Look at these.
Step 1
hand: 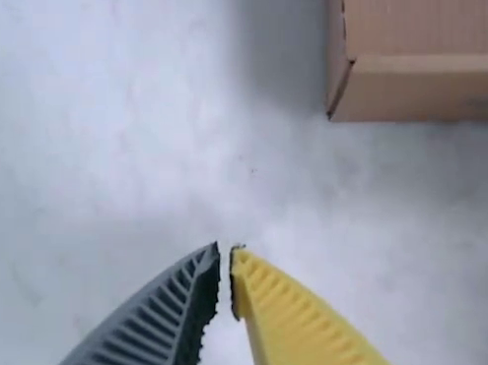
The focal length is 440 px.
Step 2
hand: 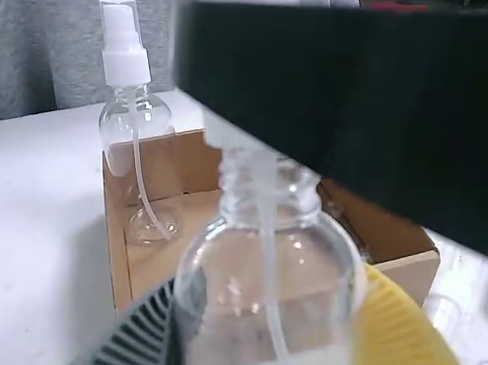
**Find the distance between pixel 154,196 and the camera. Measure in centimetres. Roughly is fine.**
It's roughly 30 cm from the lens.

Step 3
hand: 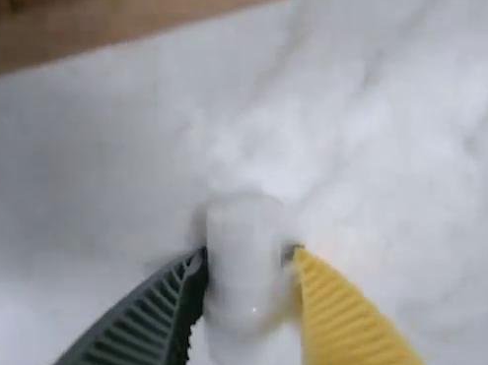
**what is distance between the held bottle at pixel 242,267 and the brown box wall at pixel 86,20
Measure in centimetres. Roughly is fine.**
It's about 7 cm.

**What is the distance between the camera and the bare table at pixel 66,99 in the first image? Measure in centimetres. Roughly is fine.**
Around 18 cm.

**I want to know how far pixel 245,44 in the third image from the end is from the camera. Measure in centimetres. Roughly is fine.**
Depth: 18 cm.

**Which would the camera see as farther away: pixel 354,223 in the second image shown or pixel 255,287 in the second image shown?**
I'd go with pixel 354,223 in the second image shown.

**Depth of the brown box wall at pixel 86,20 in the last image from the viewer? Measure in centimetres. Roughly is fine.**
Approximately 11 cm.

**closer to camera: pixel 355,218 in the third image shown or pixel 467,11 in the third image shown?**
The nearer one is pixel 467,11 in the third image shown.

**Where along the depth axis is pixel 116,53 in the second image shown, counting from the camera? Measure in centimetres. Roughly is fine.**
Close to 26 cm.

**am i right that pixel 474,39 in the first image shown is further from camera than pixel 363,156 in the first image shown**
no

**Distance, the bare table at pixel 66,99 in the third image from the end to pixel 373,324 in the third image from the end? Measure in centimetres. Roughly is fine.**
Around 14 cm.

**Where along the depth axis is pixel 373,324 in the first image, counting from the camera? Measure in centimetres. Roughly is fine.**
Maybe 16 cm.

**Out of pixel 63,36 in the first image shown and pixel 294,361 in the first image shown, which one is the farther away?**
Pixel 63,36 in the first image shown is deeper.

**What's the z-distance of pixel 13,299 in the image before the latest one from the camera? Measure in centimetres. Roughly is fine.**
The depth is 27 cm.

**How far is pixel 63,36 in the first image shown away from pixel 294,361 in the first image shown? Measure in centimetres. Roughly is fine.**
That's roughly 16 cm.

